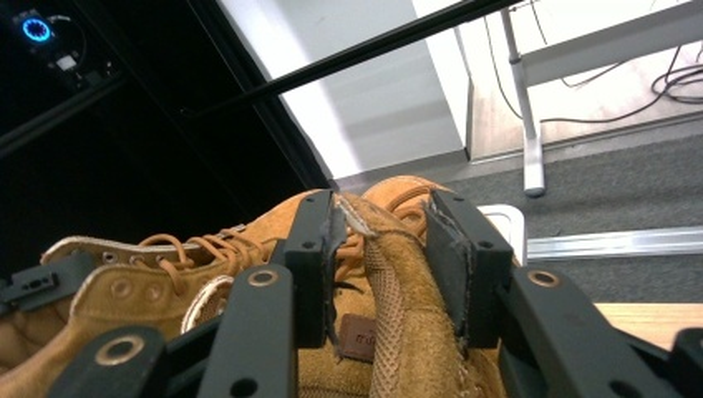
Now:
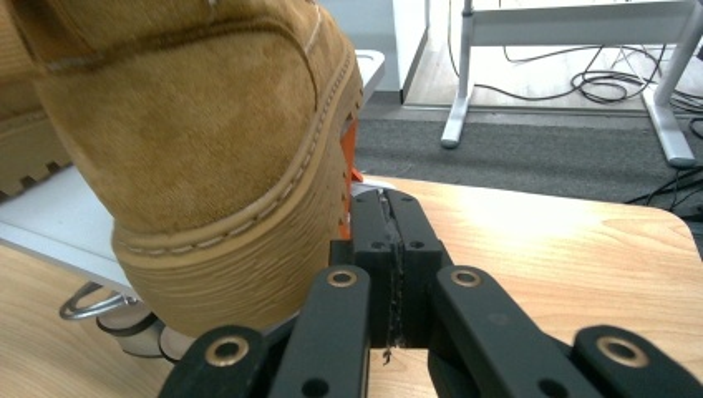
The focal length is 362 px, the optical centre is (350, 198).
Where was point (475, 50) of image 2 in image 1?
[531, 89]
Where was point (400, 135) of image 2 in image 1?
[477, 193]
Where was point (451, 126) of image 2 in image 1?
[531, 172]
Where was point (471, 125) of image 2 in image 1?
[552, 165]
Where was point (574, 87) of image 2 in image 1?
[658, 93]
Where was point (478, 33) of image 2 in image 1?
[531, 74]
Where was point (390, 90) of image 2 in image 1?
[454, 150]
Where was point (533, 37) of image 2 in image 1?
[593, 61]
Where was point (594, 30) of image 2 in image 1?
[661, 35]
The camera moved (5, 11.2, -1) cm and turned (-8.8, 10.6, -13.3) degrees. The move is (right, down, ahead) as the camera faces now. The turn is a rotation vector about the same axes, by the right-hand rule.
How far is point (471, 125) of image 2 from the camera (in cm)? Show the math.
Same point in image 1: (552, 165)
Lens distortion: small
Corrected for the turn = (552, 165) rotated by (8.8, -10.6, 13.3) degrees = (482, 151)
Parallax in y = 151 - 125 = 26 px
Pixels from centre = 151 - 198 = -47 px
Depth = (focal length * move down - pixels from centre * move ahead) / parallax = (362 * 11.2 - (-47) * (-1)) / 26 = (4054.4 - 47) / 26 = 4007.4 / 26 = 154.1 cm
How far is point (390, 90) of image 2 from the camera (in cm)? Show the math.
Same point in image 1: (454, 150)
Lens distortion: small
Corrected for the turn = (454, 150) rotated by (8.8, -10.6, 13.3) degrees = (401, 113)
Parallax in y = 113 - 90 = 23 px
Pixels from centre = 113 - 198 = -85 px
Depth = (focal length * move down - pixels from centre * move ahead) / parallax = (362 * 11.2 - (-85) * (-1)) / 23 = (4054.4 - 85) / 23 = 3969.4 / 23 = 172.6 cm
